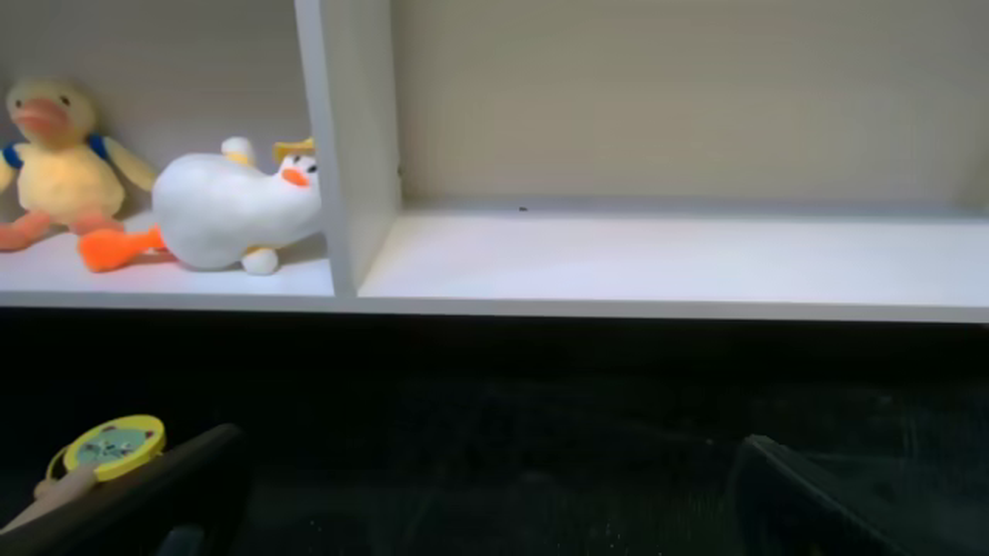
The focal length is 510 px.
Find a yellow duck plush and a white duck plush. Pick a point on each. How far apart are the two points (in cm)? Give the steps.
Yellow duck plush: pixel (70, 187), depth ≈ 35.9 cm
White duck plush: pixel (235, 213), depth ≈ 30.0 cm
Gap across the image ≈ 15.2 cm
Depth gap = 35.9 − 30.0 = 5.9 cm
Distance = √(gap across the image² + depth gap²) = √(15.2² + 5.9²) = 16.3 cm
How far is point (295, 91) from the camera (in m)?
0.410
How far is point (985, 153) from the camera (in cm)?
45.7
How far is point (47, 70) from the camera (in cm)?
39.5
